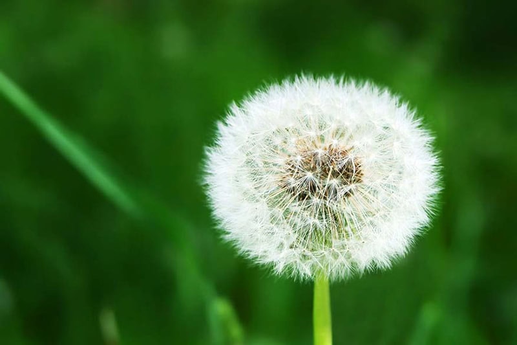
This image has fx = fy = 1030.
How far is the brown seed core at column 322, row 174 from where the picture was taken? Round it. 0.20 m
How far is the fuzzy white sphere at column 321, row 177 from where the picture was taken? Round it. 0.19 m
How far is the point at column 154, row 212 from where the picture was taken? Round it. 0.23 m
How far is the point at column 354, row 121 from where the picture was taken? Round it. 0.20 m
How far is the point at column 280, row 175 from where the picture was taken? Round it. 0.20 m
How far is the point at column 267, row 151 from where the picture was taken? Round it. 0.20 m
